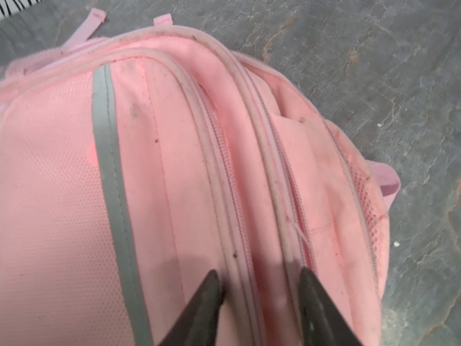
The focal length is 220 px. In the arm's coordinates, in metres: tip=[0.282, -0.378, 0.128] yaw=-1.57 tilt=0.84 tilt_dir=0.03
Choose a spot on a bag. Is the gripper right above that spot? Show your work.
Bag: pixel (147, 162)
Where the gripper would land: (259, 280)
Offset right in the image ≈ -0.054 m
Offset up in the image ≈ 0.048 m
Image right, in the arm's axes = (cos(yaw), sin(yaw)) = (cos(-1.57), sin(-1.57)) = (0.001, -1.000)
Image up, in the arm's axes = (-sin(yaw), cos(yaw)) = (1.000, 0.001)
Move = offset right × image right + offset up × image up = -0.054 × (0.001, -1.000) + 0.048 × (1.000, 0.001) = (0.048, 0.054) m
Goal = tip + move = (0.282, -0.378) + (0.048, 0.054) = (0.330, -0.324) m
Length of the move = √(0.048² + 0.054²) = 0.072 m
Lined up (within 0.02 m)? 0.072 ≥ 0.02, so no
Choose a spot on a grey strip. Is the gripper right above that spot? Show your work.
Grey strip: pixel (104, 105)
Where the gripper would land: (259, 280)
Offset right in the image ≈ -0.081 m
Offset up in the image ≈ 0.077 m
Image right, in the arm's axes = (cos(yaw), sin(yaw)) = (cos(-1.57), sin(-1.57)) = (0.001, -1.000)
Image up, in the arm's axes = (-sin(yaw), cos(yaw)) = (1.000, 0.001)
Move = offset right × image right + offset up × image up = -0.081 × (0.001, -1.000) + 0.077 × (1.000, 0.001) = (0.077, 0.081) m
Goal = tip + move = (0.282, -0.378) + (0.077, 0.081) = (0.359, -0.297) m
Length of the move = √(0.077² + 0.081²) = 0.112 m
Lined up (within 0.02 m)? 0.112 ≥ 0.02, so no
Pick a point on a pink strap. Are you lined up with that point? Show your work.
Pink strap: pixel (97, 16)
Where the gripper would land: (259, 280)
Offset right in the image ≈ -0.246 m
Offset up in the image ≈ 0.314 m
Image right, in the arm's axes = (cos(yaw), sin(yaw)) = (cos(-1.57), sin(-1.57)) = (0.001, -1.000)
Image up, in the arm's axes = (-sin(yaw), cos(yaw)) = (1.000, 0.001)
Move = offset right × image right + offset up × image up = -0.246 × (0.001, -1.000) + 0.314 × (1.000, 0.001) = (0.314, 0.246) m
Goal = tip + move = (0.282, -0.378) + (0.314, 0.246) = (0.596, -0.132) m
Length of the move = √(0.314² + 0.246²) = 0.399 m
Lined up (within 0.02 m)? 0.399 ≥ 0.02, so no
